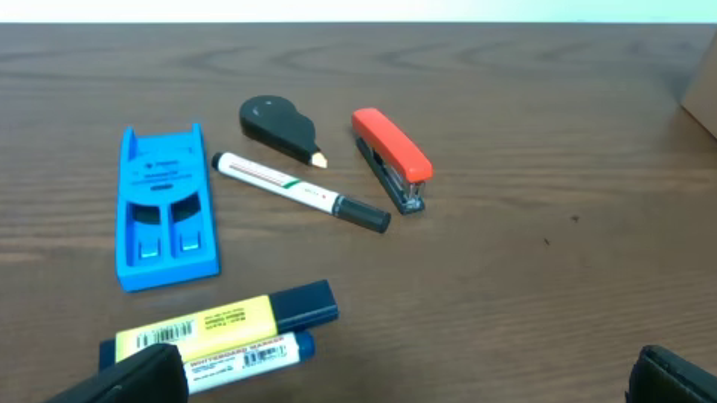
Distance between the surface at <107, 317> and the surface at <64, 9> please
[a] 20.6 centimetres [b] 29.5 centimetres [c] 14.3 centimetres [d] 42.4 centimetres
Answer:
d
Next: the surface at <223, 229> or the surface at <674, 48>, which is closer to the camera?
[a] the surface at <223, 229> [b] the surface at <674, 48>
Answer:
a
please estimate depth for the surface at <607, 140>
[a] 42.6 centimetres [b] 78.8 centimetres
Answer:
a
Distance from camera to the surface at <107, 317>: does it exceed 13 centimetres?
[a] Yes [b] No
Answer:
a
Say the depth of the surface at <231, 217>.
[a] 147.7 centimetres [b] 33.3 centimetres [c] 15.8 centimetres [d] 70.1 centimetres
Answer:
b
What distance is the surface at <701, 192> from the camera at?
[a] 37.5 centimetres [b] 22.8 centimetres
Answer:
a
